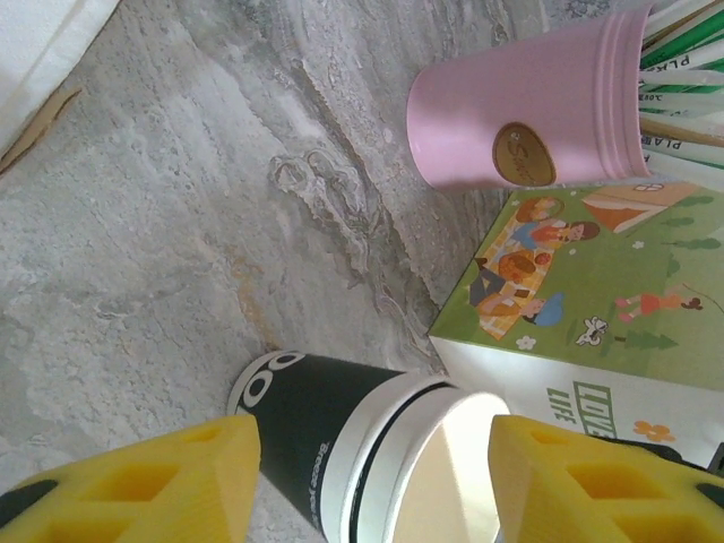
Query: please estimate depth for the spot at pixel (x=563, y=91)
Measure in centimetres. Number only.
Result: 26.3
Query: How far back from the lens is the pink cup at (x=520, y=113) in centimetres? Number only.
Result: 28.2
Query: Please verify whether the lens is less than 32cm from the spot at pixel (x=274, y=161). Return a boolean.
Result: true
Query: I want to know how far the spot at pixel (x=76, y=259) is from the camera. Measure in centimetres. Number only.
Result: 18.4
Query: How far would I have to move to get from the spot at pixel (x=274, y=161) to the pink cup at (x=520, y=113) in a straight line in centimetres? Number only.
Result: 15.8
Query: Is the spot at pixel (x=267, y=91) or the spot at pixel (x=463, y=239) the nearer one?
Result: spot at pixel (x=267, y=91)
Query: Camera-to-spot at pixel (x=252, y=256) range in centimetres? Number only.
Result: 24.7
